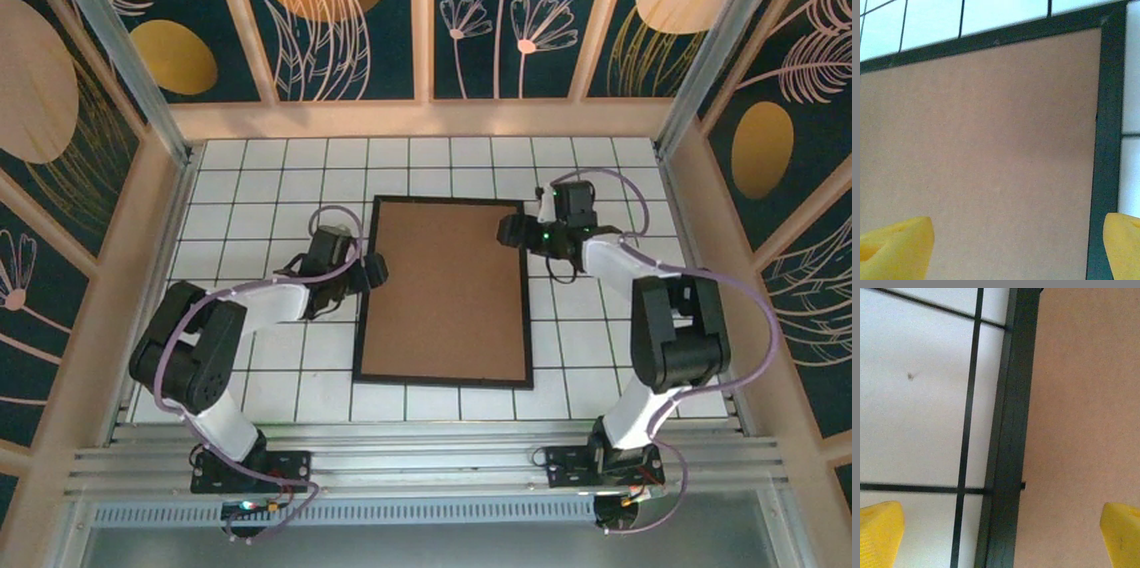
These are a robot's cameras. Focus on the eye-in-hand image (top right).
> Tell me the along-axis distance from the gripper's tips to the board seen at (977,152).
11 cm
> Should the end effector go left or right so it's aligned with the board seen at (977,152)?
Left
